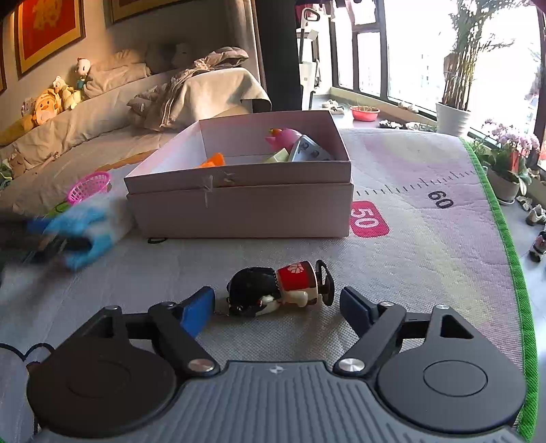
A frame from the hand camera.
Give me the depth of the mat at pixel (427, 238).
Close to 0.194 metres.

Estimate the camera's range to the spot at (121, 285).
0.186 metres or so.

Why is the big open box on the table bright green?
The big open box isn't bright green; it's a dull mauve-grey on the outside with a paler rim.

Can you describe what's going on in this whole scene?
A gripper with two black jaws is held over a grey surface, with a small shiny dark red and white object just beyond its tips. Behind that is an open box with some colourful items inside. The background looks like a living space with a draped sofa, framed pictures, potted plants and bright windows.

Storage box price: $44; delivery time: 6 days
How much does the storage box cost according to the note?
The note says the storage box costs $44.

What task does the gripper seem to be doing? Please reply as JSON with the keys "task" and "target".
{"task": "apparently picking up a small object, perhaps to put in the open box", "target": "shiny dark red and white object"}

Checking: how far is the spot at (189, 26) from my camera right now?
Around 1.162 metres.

